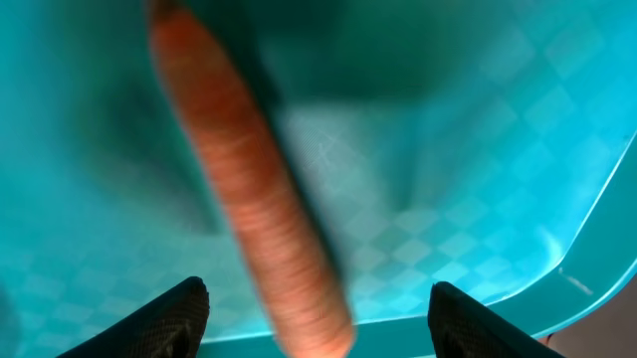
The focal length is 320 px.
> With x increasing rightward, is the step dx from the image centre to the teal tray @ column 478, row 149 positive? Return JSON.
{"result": "yes"}
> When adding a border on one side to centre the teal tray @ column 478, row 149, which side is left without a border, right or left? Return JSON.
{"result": "left"}
